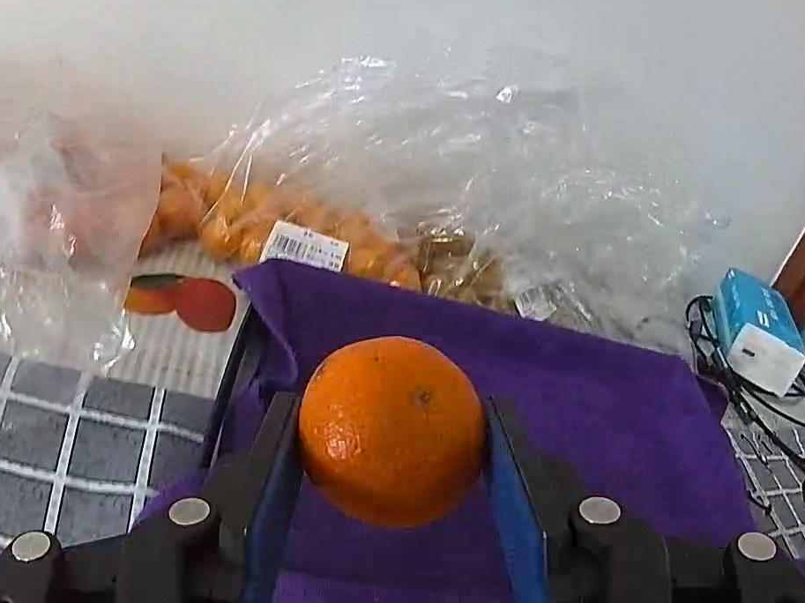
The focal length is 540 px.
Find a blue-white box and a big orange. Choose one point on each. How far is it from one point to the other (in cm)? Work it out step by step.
Blue-white box: at (761, 344), depth ≈ 45.2 cm
Big orange: at (389, 415), depth ≈ 9.9 cm
Difference across the image ≈ 37.4 cm
Depth difference = 45.2 − 9.9 = 35.3 cm
Total distance = √(difference across the image² + depth difference²) = √(37.4² + 35.3²) = 51.4 cm
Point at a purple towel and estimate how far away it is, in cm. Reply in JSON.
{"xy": [629, 415], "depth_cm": 37.0}
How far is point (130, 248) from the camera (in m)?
0.294
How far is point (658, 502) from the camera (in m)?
0.307
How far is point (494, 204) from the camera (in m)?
0.440
